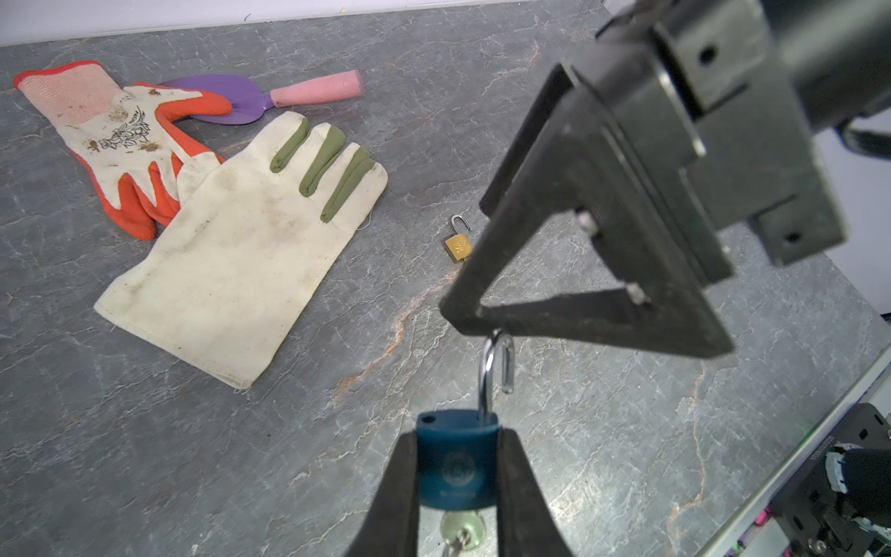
If the robot pushed the orange glove at (x=112, y=124) sideways toward the blue padlock at (x=456, y=434), would it push to the right or left, as seen by the camera?
right
Dragging the white glove at (x=215, y=296) to the left in the image: toward the centre or away from the centre?
away from the centre
From the viewpoint of someone looking out from the camera, is the orange glove at (x=112, y=124) on their left or right?
left
On a centred gripper, which side is a bumper pad against the white glove at (x=215, y=296) least needed, left or right?
right
If the blue padlock at (x=456, y=434) and the white glove at (x=215, y=296) were slid sideways until both sat on one line of sight from the camera, which would be hidden behind the other, the white glove at (x=215, y=296) or the blue padlock at (x=456, y=434)?
the white glove
After turning the picture upside down, would the purple trowel at (x=341, y=86) end up nearer the top edge than the blue padlock at (x=456, y=434)?
no
